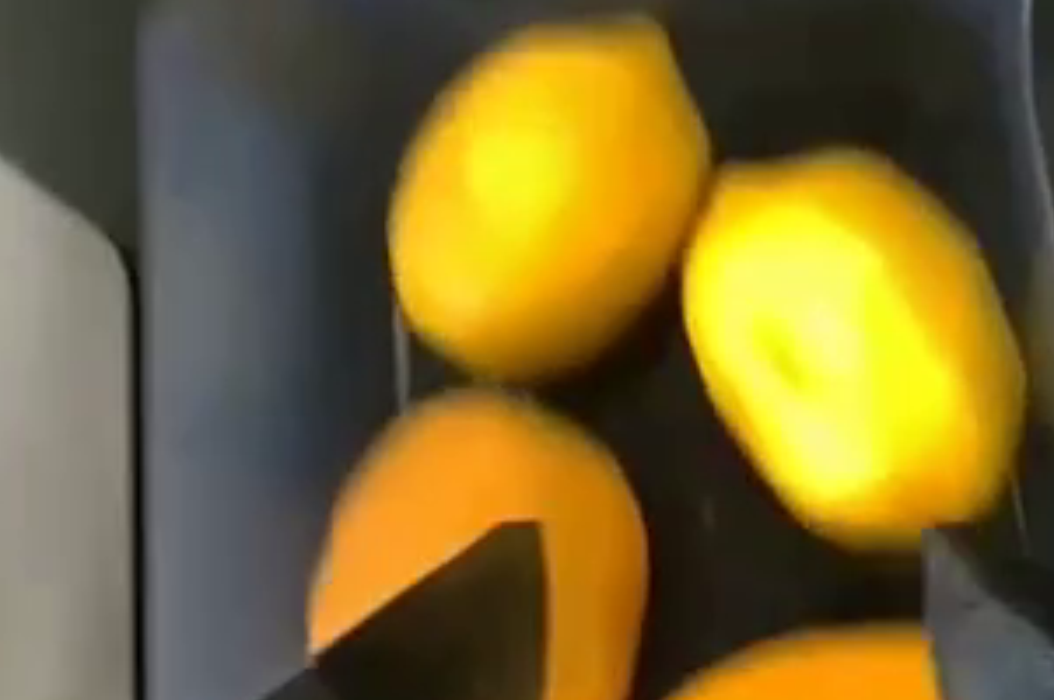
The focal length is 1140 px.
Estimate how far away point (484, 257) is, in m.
0.20
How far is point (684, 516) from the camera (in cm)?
22.2
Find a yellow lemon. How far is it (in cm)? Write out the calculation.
Location: (558, 152)
Opposite edges: (480, 373), (609, 22)
Span in pixels = √((609 - 480)² + (373 - 22)²) = 374 px
Real span ≈ 6.8 cm
Distance = focal length × real span / span in pixels = 1140 × 6.8 / 374 = 20.7 cm
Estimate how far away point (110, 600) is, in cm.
23.1
